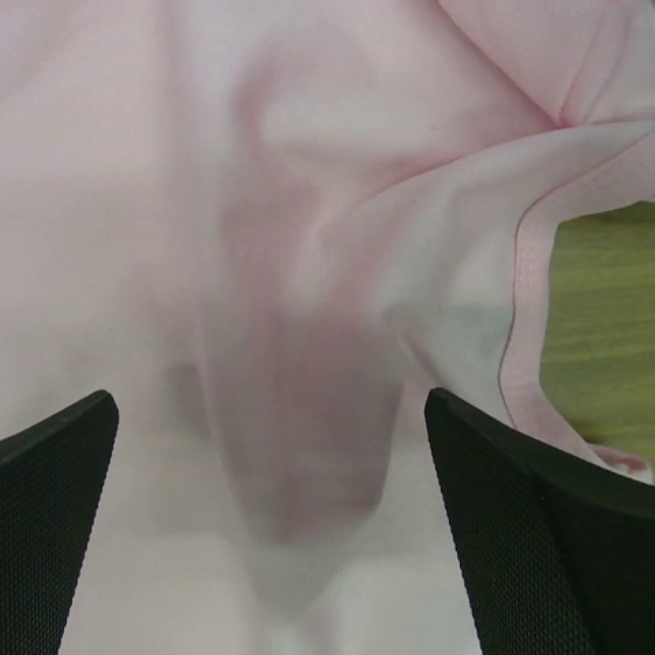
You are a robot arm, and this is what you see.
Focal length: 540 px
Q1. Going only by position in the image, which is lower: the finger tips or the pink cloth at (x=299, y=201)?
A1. the finger tips

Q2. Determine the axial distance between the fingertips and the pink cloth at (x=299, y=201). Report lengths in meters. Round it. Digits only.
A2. 0.06

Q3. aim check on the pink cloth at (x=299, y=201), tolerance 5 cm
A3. yes

